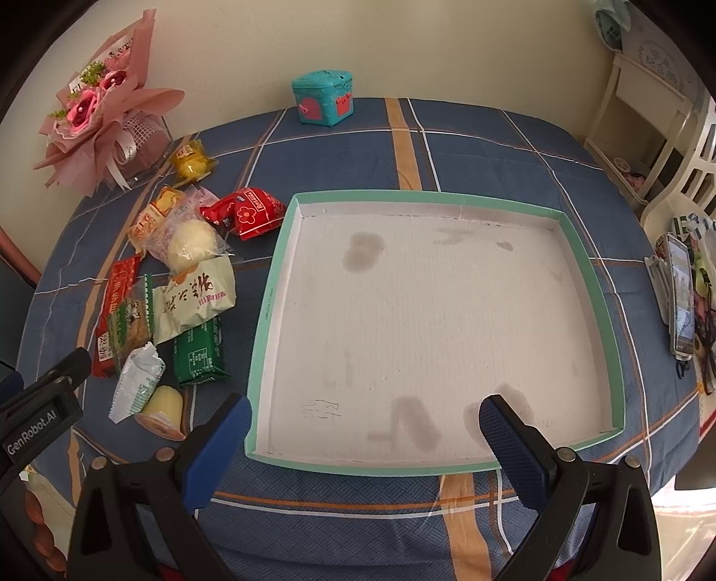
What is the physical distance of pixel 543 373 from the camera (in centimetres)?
18.7

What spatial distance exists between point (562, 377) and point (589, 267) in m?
0.114

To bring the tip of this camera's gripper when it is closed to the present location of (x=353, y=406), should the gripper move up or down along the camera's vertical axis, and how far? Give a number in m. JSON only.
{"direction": "down", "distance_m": 0.029}

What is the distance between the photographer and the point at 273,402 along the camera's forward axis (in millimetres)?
190

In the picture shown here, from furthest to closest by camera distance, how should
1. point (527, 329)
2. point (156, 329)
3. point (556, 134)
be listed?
1. point (556, 134)
2. point (527, 329)
3. point (156, 329)

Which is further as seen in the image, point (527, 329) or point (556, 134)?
point (556, 134)

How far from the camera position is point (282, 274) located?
227 millimetres

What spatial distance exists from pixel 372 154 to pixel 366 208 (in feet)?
0.388

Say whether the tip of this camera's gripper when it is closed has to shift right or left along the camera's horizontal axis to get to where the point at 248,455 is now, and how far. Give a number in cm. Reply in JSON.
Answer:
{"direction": "left", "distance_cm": 7.3}

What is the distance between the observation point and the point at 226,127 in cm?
40.7

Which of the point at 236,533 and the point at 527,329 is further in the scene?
the point at 527,329

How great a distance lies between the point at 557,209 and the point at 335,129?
1.099ft

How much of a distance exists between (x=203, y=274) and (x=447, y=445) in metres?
0.227

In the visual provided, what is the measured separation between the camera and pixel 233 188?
11.86 inches

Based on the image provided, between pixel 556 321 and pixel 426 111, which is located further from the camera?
pixel 426 111

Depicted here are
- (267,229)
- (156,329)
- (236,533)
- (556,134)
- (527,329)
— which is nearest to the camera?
(236,533)

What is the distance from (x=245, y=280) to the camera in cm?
23.9

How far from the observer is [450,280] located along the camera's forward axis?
0.227 m

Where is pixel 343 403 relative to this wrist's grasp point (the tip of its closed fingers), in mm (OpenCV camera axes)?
(-15, 27, 59)

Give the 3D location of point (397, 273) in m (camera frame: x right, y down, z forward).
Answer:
(0.030, -0.035, 0.232)

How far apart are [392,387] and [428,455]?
5.6 centimetres

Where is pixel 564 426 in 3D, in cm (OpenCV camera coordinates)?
(16.5, 9.2, 16.7)

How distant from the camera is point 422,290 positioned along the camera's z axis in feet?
0.736

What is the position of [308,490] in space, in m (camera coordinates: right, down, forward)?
(-0.037, 0.122, 0.160)

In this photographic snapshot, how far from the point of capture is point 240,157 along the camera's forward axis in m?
0.334

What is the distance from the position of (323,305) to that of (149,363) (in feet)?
0.491

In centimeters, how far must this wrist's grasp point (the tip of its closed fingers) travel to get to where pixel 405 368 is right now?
7.4
